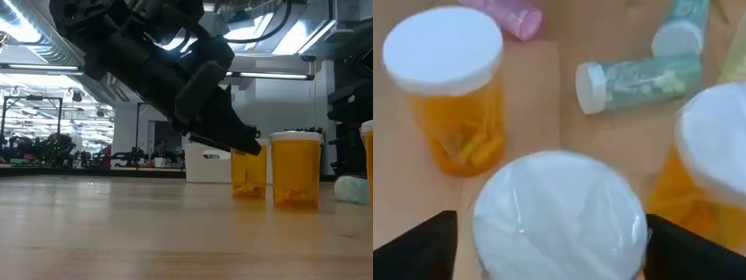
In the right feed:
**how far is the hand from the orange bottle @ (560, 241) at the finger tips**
Roughly 1.6 cm.

